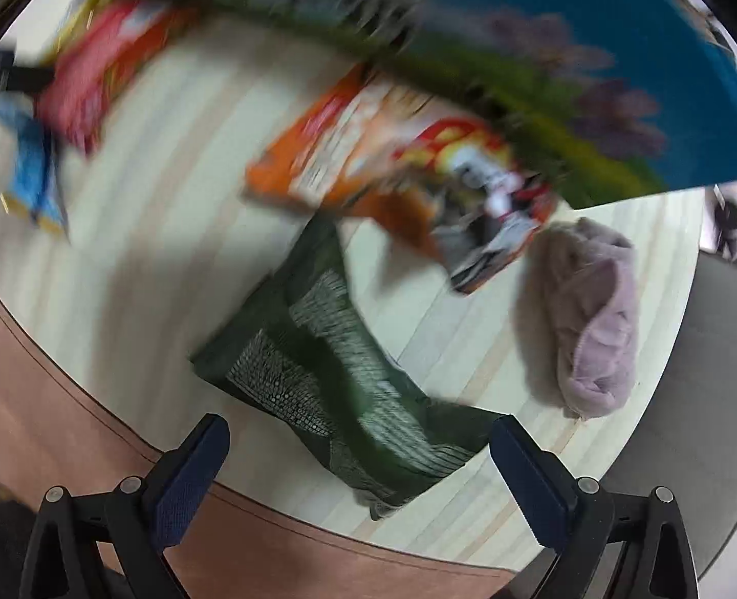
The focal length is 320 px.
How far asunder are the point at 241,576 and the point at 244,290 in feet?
0.61

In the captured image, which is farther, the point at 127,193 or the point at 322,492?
the point at 322,492

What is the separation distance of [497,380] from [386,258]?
7.9cm

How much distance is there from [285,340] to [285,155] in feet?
0.23

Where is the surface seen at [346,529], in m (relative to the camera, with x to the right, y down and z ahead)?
(-0.011, 0.124, 0.139)

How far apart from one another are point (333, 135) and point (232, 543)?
214 millimetres

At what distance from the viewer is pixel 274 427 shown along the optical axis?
126mm

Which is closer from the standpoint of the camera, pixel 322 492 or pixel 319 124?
pixel 319 124

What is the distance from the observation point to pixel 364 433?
100 mm

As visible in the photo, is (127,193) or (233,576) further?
(233,576)

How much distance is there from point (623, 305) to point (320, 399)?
0.428ft

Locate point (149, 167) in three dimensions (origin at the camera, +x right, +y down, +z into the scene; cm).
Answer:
(-9.4, -6.0, 10.5)

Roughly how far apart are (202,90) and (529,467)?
186 mm

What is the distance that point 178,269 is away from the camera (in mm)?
113

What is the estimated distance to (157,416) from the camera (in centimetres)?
11.6

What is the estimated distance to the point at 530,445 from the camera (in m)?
0.08

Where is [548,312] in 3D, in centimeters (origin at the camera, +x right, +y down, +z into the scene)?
(8.8, 0.5, 13.7)

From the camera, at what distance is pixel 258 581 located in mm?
135

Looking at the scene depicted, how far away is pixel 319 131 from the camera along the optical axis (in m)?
0.11

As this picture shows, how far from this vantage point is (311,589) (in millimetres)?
142

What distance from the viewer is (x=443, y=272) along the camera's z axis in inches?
5.10
